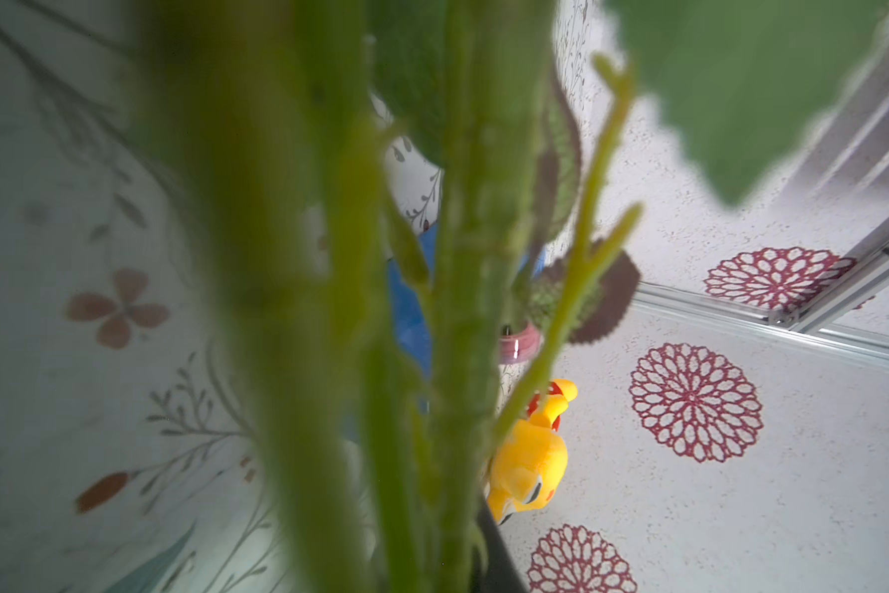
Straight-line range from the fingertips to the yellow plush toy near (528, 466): 325 millimetres.
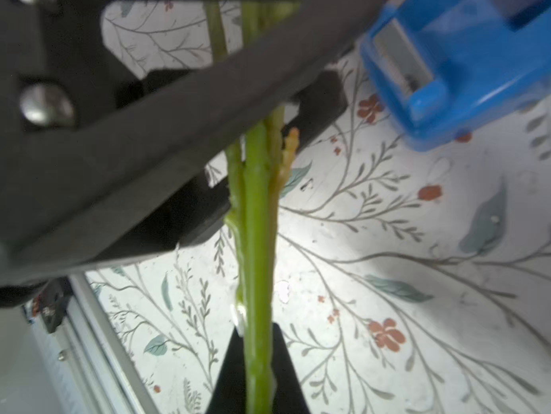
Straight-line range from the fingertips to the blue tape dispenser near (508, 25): 125 millimetres.
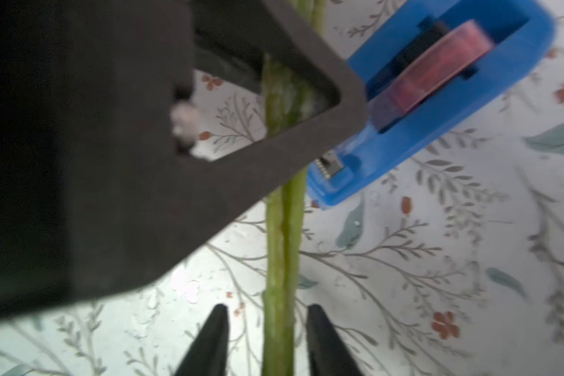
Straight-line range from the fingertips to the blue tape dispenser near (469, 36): 128 millimetres.
